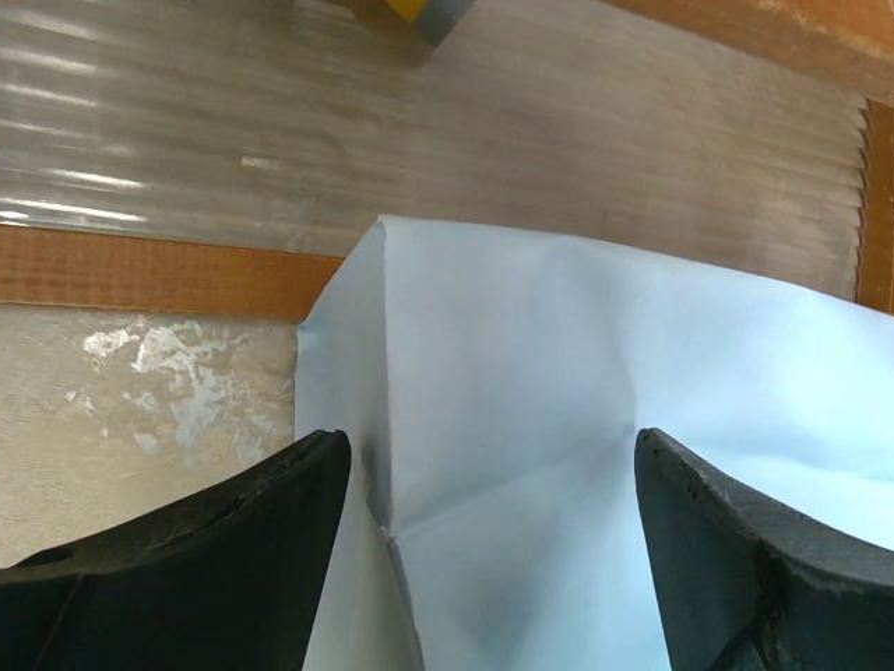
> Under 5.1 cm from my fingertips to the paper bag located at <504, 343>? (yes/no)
Yes
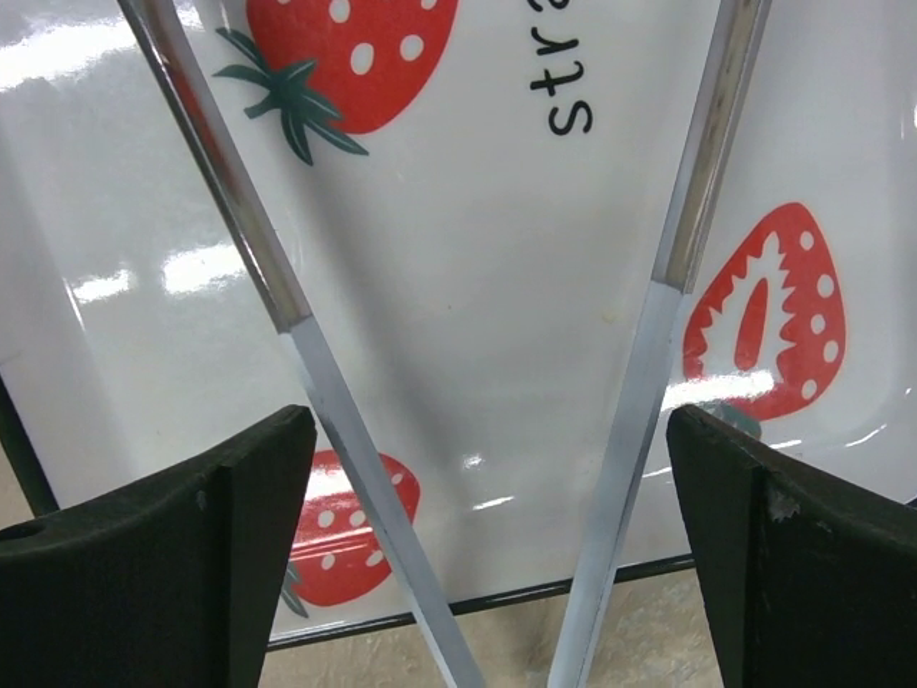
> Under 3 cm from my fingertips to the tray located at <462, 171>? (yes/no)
No
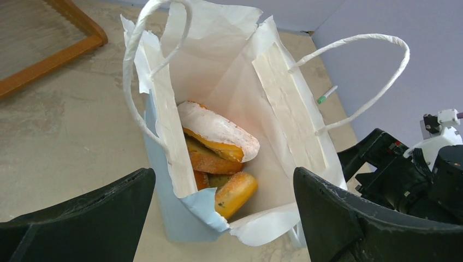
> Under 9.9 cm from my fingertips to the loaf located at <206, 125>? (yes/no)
No
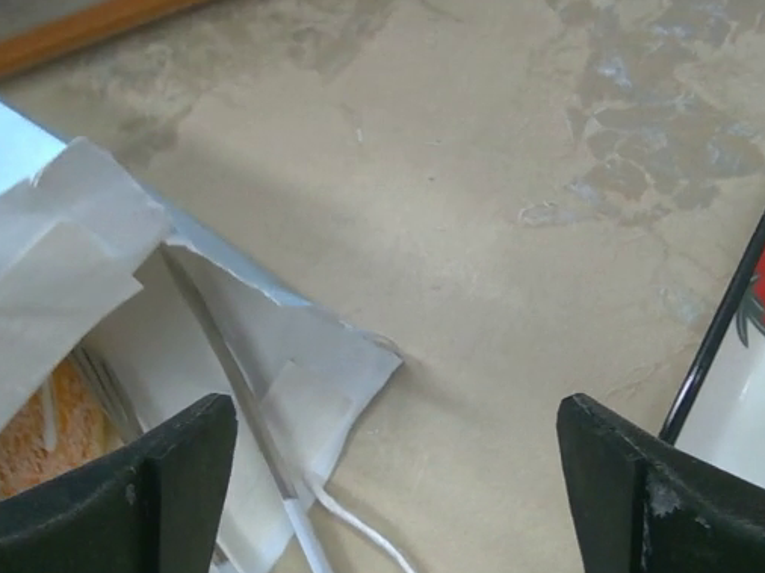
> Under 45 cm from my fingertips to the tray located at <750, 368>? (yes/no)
Yes
